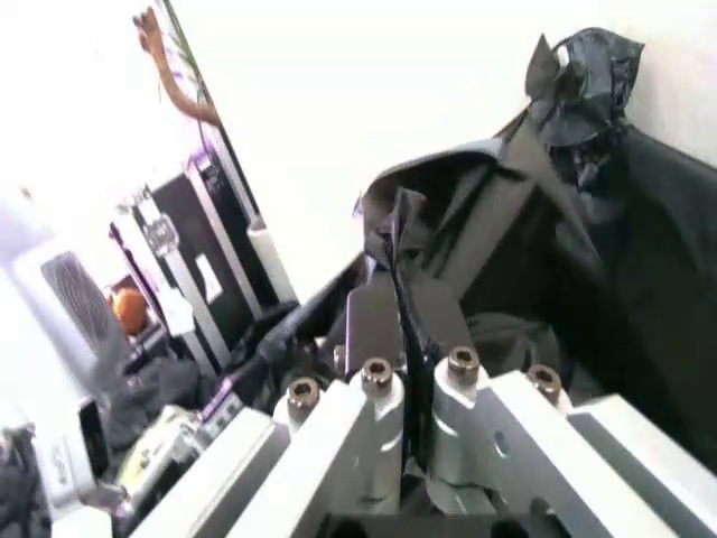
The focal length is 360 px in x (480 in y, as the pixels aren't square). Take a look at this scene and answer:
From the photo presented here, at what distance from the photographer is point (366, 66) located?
45.2 cm

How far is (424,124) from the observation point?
43.5cm

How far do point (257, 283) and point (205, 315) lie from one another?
19.1 centimetres

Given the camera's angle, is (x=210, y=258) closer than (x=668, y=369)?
No

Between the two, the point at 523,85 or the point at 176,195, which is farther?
the point at 176,195

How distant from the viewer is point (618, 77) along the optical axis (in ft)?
0.903

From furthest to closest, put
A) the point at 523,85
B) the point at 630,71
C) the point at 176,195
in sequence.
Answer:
the point at 176,195 → the point at 523,85 → the point at 630,71

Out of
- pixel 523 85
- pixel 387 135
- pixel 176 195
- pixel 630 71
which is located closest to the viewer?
pixel 630 71

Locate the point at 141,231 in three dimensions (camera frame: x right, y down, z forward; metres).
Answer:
(-0.591, -0.081, 1.013)

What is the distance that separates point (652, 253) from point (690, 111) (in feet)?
0.287

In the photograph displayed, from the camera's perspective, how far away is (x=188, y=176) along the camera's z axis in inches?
42.79

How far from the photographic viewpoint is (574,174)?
1.030 ft

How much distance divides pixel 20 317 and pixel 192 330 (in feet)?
2.108

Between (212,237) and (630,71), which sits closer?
(630,71)

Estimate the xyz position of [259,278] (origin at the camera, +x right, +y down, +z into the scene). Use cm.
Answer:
(-32.4, 2.1, 124.8)

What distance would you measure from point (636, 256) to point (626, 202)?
40 mm

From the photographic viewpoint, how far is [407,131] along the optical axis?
1.489 ft

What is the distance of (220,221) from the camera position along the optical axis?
3.773ft

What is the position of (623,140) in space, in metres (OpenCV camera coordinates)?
(0.216, -0.078, 0.290)

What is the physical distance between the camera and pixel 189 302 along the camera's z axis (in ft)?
3.579

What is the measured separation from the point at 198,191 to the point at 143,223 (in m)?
0.169

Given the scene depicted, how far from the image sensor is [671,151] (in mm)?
275

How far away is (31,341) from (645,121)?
165.2 centimetres
